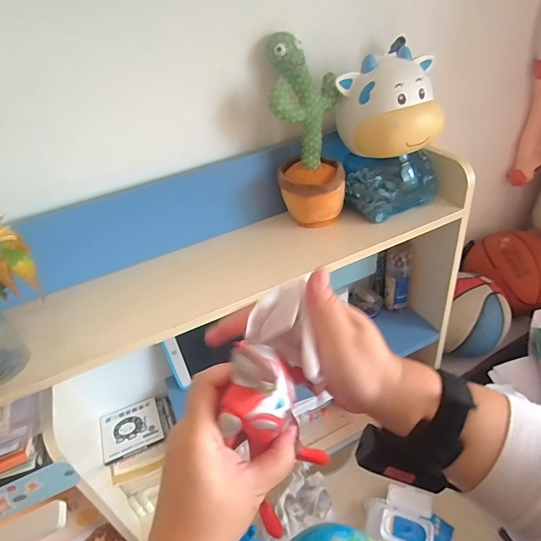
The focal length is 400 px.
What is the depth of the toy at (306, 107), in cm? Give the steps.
Endpoints: (291, 33), (306, 227)
Real size: about 32.2 cm
Size in pixels = sqrt((306 - 291)^2 + (227 - 33)^2) = 195 px
Depth = focal length * real size / size in pixels = 400 * 32.2 / 195 = 66.1 cm
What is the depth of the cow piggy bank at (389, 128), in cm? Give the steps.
Endpoints: (397, 36), (421, 206)
Real size: about 29.3 cm
Size in pixels = sqrt((421 - 397)^2 + (206 - 36)^2) = 172 px
Depth = focal length * real size / size in pixels = 400 * 29.3 / 172 = 68.1 cm
